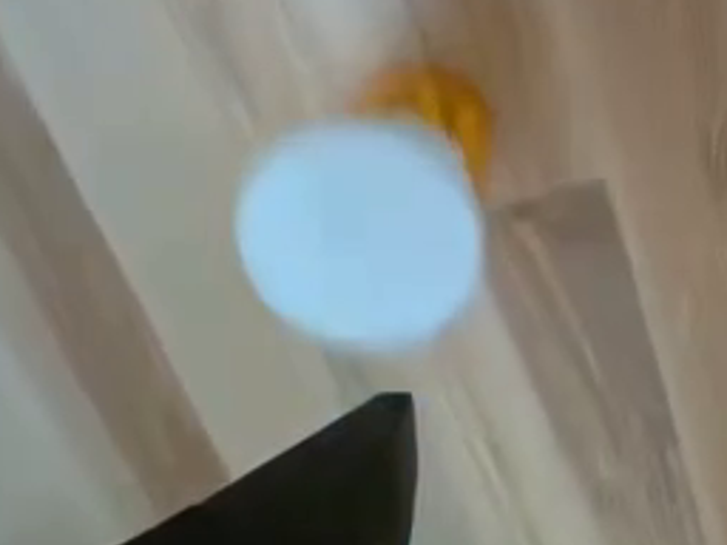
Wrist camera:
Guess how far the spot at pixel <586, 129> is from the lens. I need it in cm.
22.0 cm
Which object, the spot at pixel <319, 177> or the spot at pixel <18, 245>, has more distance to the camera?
the spot at pixel <18, 245>
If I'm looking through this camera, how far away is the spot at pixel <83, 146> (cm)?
25.1 cm
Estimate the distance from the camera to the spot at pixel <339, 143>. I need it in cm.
16.4 cm
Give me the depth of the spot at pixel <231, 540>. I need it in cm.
7.2 cm
